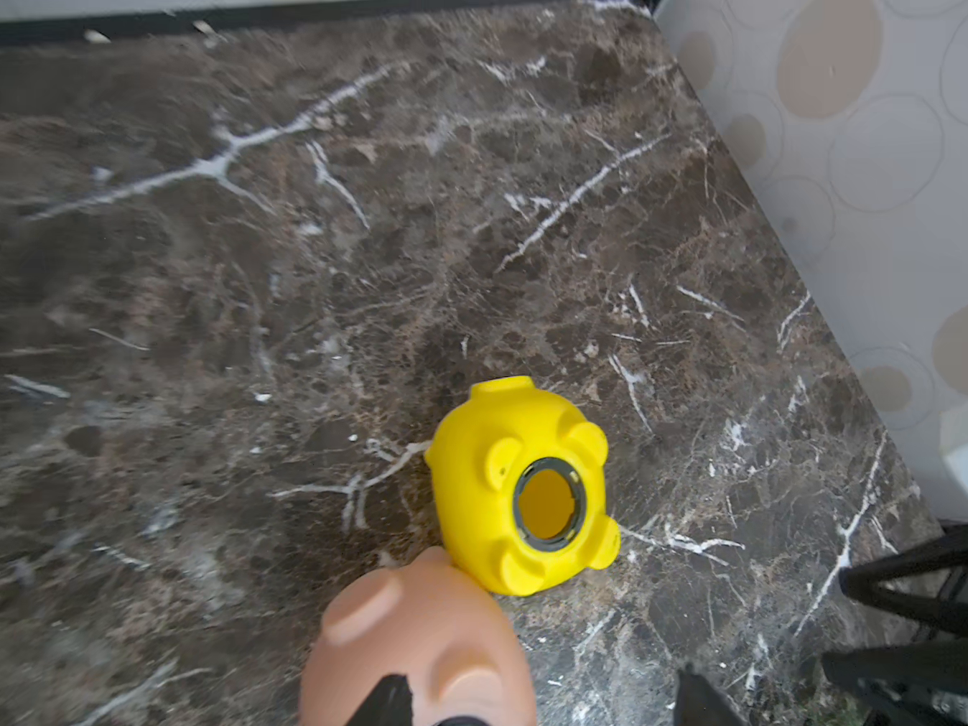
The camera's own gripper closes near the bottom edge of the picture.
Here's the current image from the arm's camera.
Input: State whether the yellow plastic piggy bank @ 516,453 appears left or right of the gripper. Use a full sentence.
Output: With respect to the fingers, the yellow plastic piggy bank @ 516,453 is located on the left.
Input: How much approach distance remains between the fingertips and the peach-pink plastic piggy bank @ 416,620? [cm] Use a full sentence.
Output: Counting only the direction the gripper points, the peach-pink plastic piggy bank @ 416,620 is ahead of the jaw tips by 9.1 cm.
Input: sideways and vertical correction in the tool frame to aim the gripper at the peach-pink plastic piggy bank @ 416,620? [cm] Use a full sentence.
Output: The alignment correction needed for the peach-pink plastic piggy bank @ 416,620 in gripper coordinates is 5.5 cm to the left and 7.8 cm down.
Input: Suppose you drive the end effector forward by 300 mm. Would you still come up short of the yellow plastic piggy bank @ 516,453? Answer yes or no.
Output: No.
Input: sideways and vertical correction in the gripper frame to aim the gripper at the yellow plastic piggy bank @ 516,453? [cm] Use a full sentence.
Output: To center the yellow plastic piggy bank @ 516,453 on the tool axis, the gripper moves 1.2 cm to the left and 3.1 cm down.
